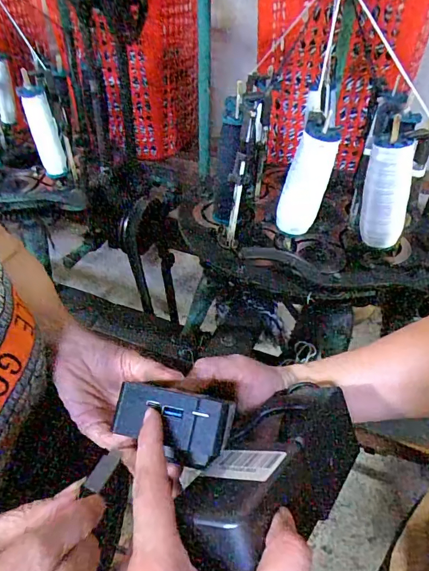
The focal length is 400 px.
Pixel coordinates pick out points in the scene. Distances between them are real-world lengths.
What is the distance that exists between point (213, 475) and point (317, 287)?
14.12 inches

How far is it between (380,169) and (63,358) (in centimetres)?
44.2

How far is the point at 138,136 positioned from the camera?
40.42 inches

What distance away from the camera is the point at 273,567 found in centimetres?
18.8

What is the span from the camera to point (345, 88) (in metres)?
0.806

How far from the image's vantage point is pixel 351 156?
91.5 cm

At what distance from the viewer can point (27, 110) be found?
2.133 ft

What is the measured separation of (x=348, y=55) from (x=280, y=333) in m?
0.539

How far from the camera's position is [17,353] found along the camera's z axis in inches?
11.45

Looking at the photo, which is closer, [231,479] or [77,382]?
[231,479]

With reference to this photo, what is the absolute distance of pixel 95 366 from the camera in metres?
0.329

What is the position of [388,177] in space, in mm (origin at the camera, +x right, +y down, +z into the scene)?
(223, -139, 522)

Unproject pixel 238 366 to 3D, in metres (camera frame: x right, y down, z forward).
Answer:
(0.020, 0.067, 0.336)

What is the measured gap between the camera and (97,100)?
2.853 ft

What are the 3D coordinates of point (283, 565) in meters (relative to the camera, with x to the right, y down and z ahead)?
(0.031, 0.127, 0.188)

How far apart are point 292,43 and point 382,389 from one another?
0.703m

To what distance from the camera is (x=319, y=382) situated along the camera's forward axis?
36.3cm

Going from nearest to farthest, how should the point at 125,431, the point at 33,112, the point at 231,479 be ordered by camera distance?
the point at 231,479
the point at 125,431
the point at 33,112

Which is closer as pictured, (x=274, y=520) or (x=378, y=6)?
(x=274, y=520)

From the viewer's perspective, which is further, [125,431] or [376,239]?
[376,239]

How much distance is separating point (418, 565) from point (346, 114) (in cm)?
78.1

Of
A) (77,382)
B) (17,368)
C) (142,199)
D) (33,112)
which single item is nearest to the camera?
(17,368)

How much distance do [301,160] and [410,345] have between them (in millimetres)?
292
